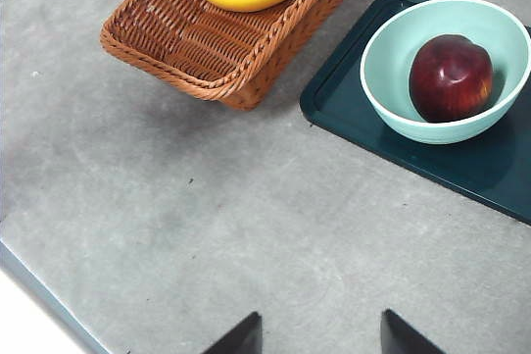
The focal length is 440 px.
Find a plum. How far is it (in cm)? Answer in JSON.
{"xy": [451, 78], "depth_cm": 31.4}
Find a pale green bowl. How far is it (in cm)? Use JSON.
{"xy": [390, 83], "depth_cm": 36.4}
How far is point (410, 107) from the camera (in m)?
0.367
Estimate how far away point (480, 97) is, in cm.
32.1
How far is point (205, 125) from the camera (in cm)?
43.3
